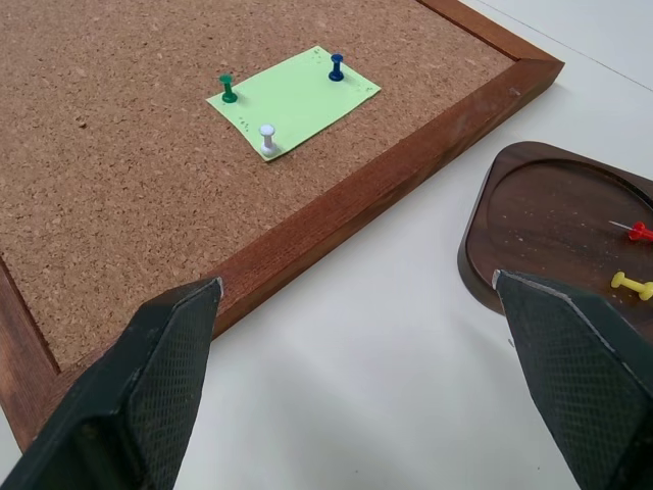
- Find a green note and give the pixel. If something is missing from the image, reply "skip".
- (294,97)
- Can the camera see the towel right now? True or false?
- False
- How far does the camera sit from the point at (607,49)?
- 260 millimeters
